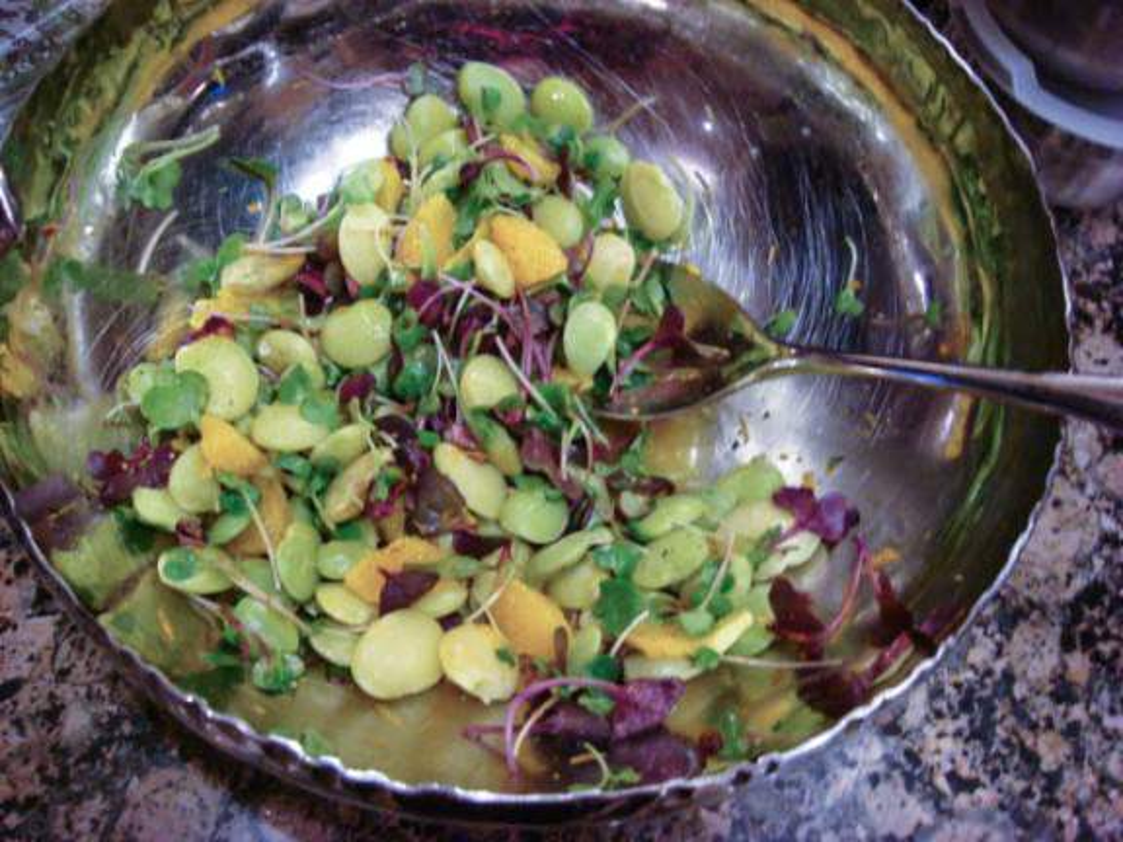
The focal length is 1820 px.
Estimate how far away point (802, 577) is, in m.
0.437
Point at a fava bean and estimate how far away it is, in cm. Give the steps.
Location: (398, 655)
Edges: (361, 688), (435, 620)
Apparent span = √((435 − 361)² + (688 − 620)²) = 100 px
True span ≈ 2.2 cm
Depth = focal length × true span / apparent span = 1820 × 2.2 / 100 = 40.0 cm
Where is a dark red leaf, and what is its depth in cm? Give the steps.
Location: (656, 757)
Edges: (609, 753), (700, 761)
Apparent span = √((700 − 609)² + (761 − 753)²) = 91 px
True span ≈ 2.0 cm
Depth = focal length × true span / apparent span = 1820 × 2.0 / 91 = 40.0 cm
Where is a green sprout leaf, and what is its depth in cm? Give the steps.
Location: (174, 402)
Edges: (147, 418), (205, 382)
Apparent span = √((205 − 147)² + (418 − 382)²) = 68 px
True span ≈ 1.6 cm
Depth = focal length × true span / apparent span = 1820 × 1.6 / 68 = 42.8 cm
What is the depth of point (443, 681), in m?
0.411
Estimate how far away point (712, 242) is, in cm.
48.5
